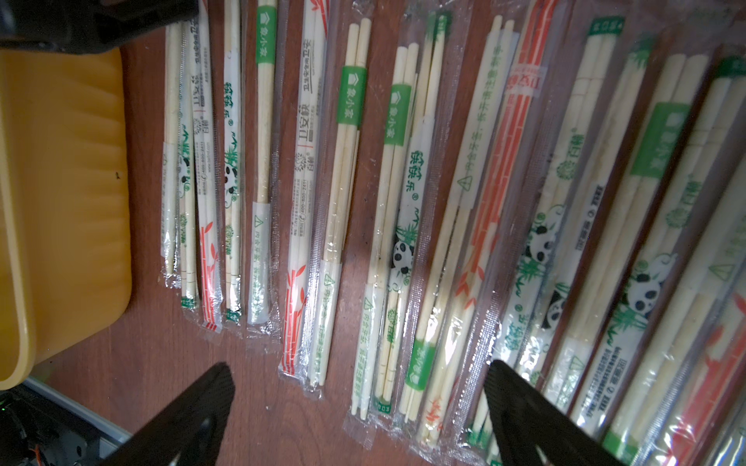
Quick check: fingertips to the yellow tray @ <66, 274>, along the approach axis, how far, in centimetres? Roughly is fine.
6 cm

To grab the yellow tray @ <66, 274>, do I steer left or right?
left

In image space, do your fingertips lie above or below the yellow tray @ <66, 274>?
below

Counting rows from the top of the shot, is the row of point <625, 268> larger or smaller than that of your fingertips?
smaller

